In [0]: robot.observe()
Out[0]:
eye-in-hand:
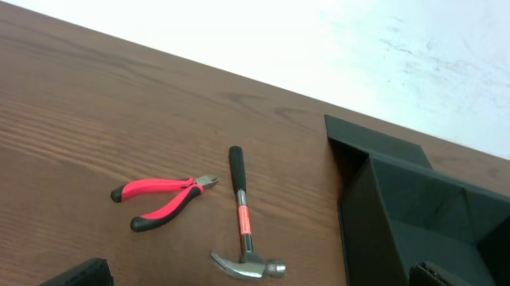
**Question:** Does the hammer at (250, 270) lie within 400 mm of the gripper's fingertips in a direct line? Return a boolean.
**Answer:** true

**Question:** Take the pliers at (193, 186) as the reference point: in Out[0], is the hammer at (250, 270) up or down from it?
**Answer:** down

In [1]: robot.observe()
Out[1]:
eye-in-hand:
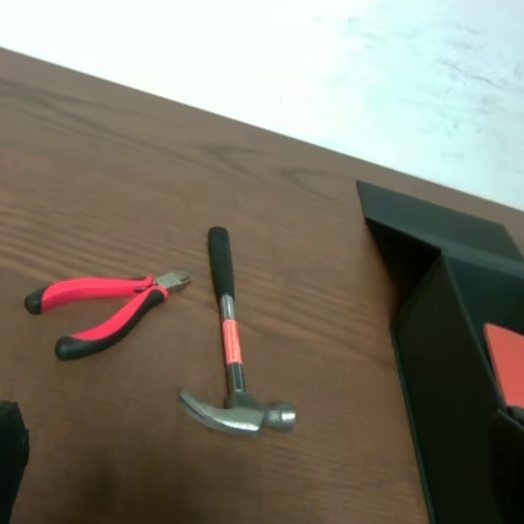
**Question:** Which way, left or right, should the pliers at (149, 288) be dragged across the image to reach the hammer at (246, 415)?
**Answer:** right

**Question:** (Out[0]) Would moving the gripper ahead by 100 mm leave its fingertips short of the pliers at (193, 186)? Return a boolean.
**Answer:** true

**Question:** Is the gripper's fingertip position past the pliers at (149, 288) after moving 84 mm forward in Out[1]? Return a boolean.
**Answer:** false

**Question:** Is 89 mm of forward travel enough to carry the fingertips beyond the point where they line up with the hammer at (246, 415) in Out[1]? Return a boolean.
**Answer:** false

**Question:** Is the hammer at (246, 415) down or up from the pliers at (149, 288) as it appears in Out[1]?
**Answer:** down

